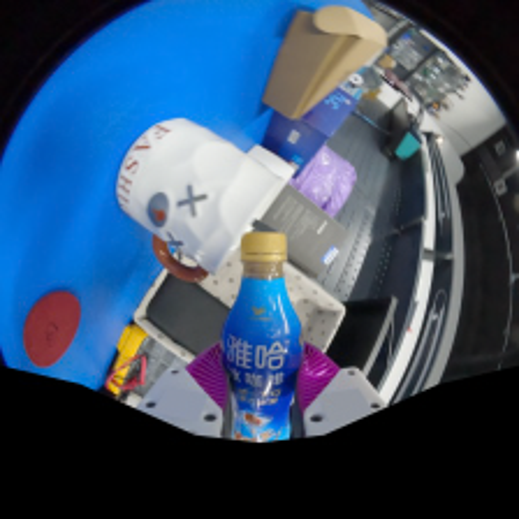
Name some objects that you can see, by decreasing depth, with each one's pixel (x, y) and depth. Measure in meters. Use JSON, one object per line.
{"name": "purple plastic package", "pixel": [327, 179], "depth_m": 0.468}
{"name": "gray box", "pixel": [316, 239], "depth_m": 0.445}
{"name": "dark blue box", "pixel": [297, 142], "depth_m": 0.320}
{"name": "yellow plastic object", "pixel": [130, 341], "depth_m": 0.272}
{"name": "brown ring", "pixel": [186, 272], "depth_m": 0.173}
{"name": "purple plastic package", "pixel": [316, 371], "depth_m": 0.094}
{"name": "white cartoon head container", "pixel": [181, 181], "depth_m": 0.093}

